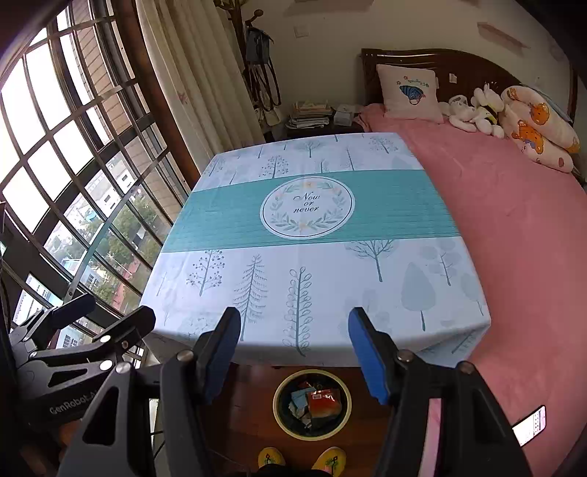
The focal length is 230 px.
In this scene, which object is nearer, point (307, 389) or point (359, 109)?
point (307, 389)

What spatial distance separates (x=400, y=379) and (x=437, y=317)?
0.887 feet

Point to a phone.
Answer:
[528, 426]

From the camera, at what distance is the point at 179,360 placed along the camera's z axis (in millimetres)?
72

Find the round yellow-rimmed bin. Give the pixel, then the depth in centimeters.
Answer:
(281, 415), 57.5 centimeters

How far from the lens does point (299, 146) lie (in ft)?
2.158

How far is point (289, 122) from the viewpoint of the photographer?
1.190 meters

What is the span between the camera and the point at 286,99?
4.216ft

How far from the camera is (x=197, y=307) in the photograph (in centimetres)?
36.8

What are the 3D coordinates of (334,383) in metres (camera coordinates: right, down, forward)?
(0.138, 0.457, 0.680)

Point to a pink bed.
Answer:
(514, 239)

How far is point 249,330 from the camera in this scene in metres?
0.325

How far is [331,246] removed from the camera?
1.293ft

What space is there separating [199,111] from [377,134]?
665mm

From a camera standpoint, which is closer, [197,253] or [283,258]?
[283,258]

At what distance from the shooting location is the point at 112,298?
572 mm

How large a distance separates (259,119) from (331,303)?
114.1 centimetres

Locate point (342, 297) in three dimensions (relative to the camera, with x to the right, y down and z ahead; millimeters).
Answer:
(73, 69, 330)

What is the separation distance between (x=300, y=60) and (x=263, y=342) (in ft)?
5.158

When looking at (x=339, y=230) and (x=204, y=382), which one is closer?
(x=204, y=382)
